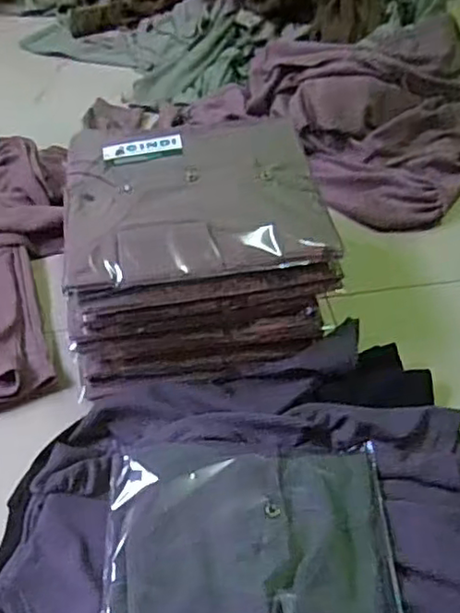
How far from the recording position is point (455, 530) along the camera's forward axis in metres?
0.615

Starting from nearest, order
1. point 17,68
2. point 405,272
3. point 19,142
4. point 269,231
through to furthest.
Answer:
point 269,231
point 405,272
point 19,142
point 17,68

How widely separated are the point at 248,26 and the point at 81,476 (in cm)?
94.8

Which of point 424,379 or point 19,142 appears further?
point 19,142

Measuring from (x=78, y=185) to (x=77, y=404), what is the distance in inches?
9.72

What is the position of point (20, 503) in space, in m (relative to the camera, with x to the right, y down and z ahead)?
(-0.212, 0.200, 0.602)

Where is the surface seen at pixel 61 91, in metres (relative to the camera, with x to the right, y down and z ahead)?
(-0.310, -0.375, 1.215)

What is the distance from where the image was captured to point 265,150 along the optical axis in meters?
0.767

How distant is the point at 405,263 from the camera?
88.2cm

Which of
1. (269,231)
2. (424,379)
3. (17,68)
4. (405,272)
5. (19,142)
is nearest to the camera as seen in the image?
(269,231)

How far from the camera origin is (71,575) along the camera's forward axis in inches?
21.74

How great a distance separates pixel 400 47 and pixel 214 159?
55.5 centimetres

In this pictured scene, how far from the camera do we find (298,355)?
2.428 ft

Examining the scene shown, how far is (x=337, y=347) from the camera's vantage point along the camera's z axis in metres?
0.741

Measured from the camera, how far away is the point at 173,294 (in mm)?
666

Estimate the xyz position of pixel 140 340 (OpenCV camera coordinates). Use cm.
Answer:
(-10.4, 4.2, 72.8)

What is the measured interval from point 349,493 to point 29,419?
0.359 m

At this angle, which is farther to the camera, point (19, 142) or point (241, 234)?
point (19, 142)

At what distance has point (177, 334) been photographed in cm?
72.8

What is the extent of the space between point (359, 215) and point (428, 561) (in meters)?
0.521

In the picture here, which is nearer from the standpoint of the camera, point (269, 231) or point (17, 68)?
point (269, 231)

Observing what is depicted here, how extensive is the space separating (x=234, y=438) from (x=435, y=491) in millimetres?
210

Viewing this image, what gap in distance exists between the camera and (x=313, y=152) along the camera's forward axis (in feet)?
3.387
